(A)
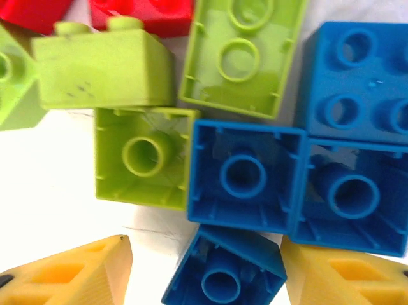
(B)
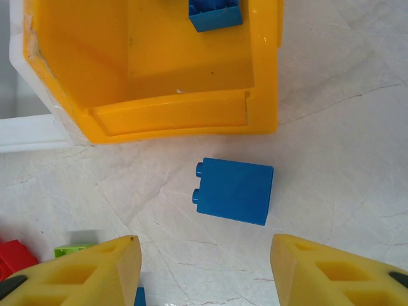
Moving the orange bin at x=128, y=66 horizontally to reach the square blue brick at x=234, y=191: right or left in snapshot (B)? right
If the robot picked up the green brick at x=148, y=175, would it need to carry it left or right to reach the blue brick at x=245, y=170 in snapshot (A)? right
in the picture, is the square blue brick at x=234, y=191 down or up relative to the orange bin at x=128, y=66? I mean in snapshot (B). down
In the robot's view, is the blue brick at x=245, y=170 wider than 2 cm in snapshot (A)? yep
